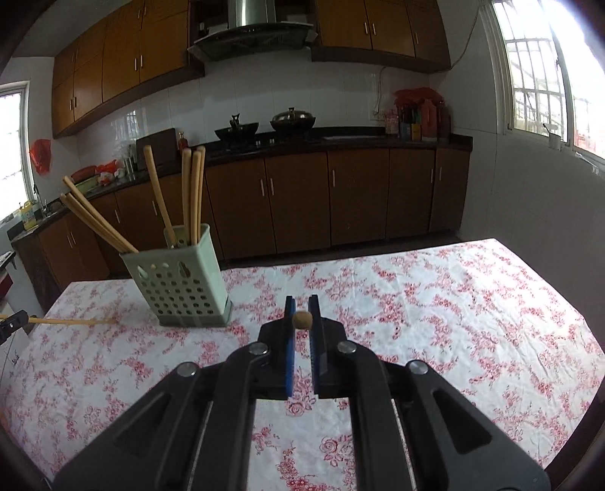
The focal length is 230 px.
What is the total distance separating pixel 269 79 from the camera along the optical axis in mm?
1518

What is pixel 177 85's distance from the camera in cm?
141.8

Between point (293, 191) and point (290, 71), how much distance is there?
1090mm

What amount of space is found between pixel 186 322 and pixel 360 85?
6.831 feet

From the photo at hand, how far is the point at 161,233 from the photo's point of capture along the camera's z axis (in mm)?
1441

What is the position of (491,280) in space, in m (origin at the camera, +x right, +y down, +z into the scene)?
(0.380, 0.069, 0.347)

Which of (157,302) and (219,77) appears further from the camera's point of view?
(219,77)

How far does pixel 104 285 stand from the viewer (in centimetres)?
41.0

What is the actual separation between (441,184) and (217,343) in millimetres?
1766

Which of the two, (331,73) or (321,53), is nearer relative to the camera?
(321,53)

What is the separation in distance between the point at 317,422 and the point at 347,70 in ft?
7.117

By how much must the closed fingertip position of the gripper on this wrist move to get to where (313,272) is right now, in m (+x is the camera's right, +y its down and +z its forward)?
(0.021, 0.011, 0.304)

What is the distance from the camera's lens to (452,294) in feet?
1.108

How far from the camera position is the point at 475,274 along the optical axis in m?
0.370

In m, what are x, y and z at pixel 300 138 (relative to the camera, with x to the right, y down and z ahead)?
(-0.008, -0.757, 1.503)

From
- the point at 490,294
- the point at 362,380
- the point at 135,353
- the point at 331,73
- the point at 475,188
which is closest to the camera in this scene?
the point at 362,380

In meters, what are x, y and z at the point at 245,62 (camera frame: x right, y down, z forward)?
(-0.454, -1.502, 1.418)

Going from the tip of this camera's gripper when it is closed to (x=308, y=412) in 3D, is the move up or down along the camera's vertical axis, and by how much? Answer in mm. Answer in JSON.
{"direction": "down", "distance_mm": 141}

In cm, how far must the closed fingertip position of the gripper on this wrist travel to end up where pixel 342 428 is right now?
16.4

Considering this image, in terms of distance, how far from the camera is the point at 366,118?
1.739 m

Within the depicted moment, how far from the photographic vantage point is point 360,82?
1580 millimetres

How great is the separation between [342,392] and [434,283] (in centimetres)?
37.7

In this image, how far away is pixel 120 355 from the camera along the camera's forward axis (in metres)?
0.254

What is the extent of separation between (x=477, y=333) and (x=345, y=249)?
1436 mm

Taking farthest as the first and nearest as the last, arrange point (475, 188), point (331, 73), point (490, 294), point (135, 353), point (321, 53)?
point (331, 73), point (475, 188), point (321, 53), point (490, 294), point (135, 353)

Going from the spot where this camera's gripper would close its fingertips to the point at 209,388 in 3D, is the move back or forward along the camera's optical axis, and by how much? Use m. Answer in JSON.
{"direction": "back", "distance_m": 0.064}
